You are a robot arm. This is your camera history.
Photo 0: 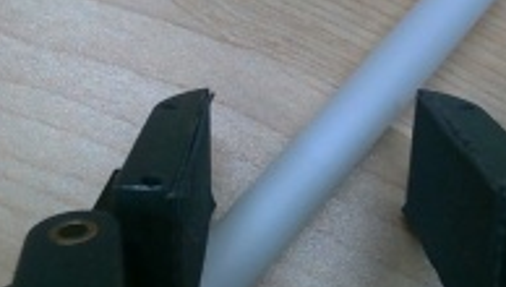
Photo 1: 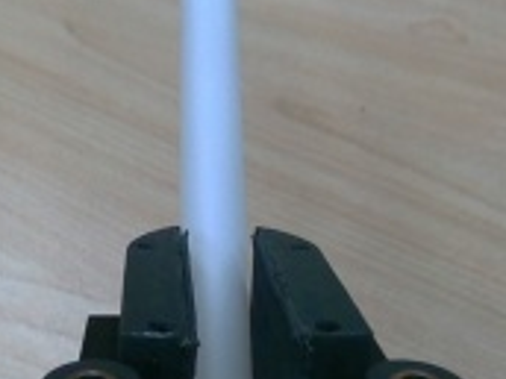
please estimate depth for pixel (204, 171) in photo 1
It's 9.8cm away.

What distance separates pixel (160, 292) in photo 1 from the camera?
I'd say 7.9cm.

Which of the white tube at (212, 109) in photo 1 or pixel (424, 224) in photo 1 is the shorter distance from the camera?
Closer: the white tube at (212, 109) in photo 1

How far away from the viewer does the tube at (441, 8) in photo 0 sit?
It's about 11.7cm away.

